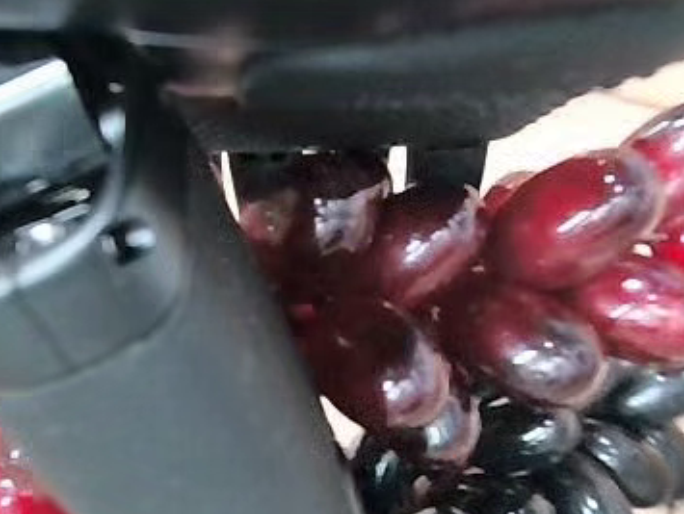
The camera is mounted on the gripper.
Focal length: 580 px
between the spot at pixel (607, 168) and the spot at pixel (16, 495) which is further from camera The spot at pixel (607, 168), it's more distant.
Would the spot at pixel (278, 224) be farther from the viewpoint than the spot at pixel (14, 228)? Yes
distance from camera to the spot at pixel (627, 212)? I'd say 94 millimeters.
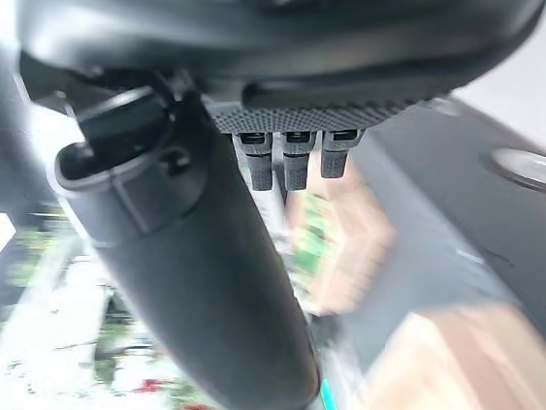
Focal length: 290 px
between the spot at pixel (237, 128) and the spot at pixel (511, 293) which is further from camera The spot at pixel (511, 293), it's more distant.
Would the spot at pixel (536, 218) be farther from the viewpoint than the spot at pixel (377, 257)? No
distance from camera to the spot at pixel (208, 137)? I'd say 59 millimeters.
